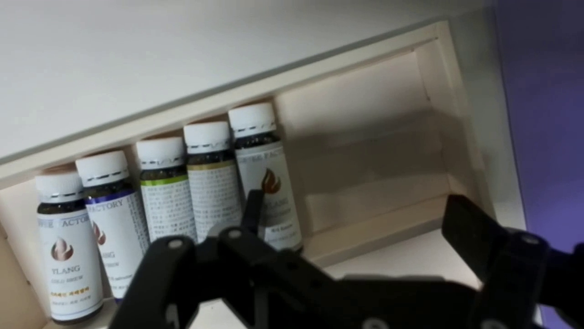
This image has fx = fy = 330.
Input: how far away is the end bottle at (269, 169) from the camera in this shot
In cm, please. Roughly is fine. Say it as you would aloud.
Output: Seventeen centimetres.
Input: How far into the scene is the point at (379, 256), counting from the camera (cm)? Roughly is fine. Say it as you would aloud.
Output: Nineteen centimetres.
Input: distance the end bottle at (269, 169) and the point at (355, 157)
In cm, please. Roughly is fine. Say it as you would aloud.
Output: Five centimetres.
